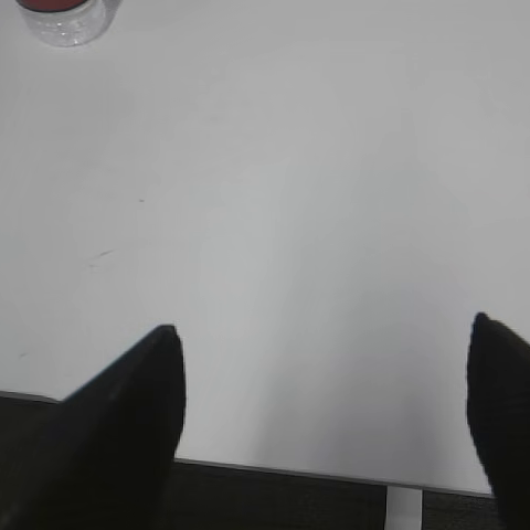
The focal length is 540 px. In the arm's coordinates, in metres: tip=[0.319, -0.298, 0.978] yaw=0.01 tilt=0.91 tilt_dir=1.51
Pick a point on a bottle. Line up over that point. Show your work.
Bottle: pixel (63, 22)
Spot straight below the gripper: (289, 458)
Error right in the picture: about -0.177 m
Error up in the picture: about 0.313 m
Picture right, in the arm's axes = (cos(yaw), sin(yaw)) = (cos(0.01), sin(0.01)) = (1.000, 0.010)
Picture up, in the arm's axes = (-sin(yaw), cos(yaw)) = (-0.010, 1.000)
Move = error right * picture right + error up * picture up = -0.177 * (1.000, 0.010) + 0.313 * (-0.010, 1.000) = (-0.180, 0.311) m
Target = tip + move = (0.319, -0.298) + (-0.180, 0.311) = (0.139, 0.013) m
Distance to move = sqrt((-0.180)^2 + 0.311^2) = 0.359 m
Lined up before the move (within 0.02 m)? 0.359 >= 0.02, so no
